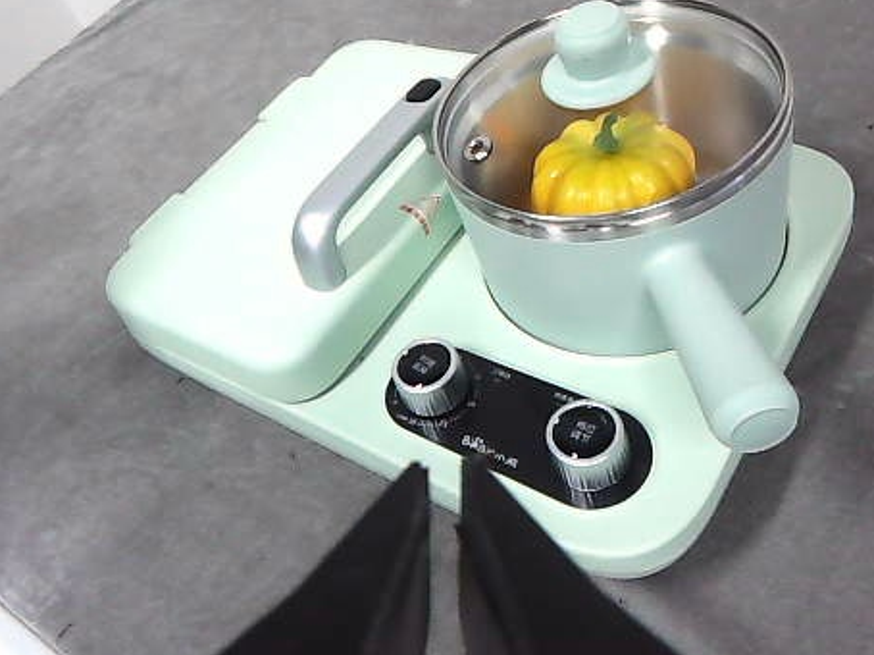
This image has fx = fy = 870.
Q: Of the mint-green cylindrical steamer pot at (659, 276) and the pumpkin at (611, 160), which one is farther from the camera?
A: pumpkin
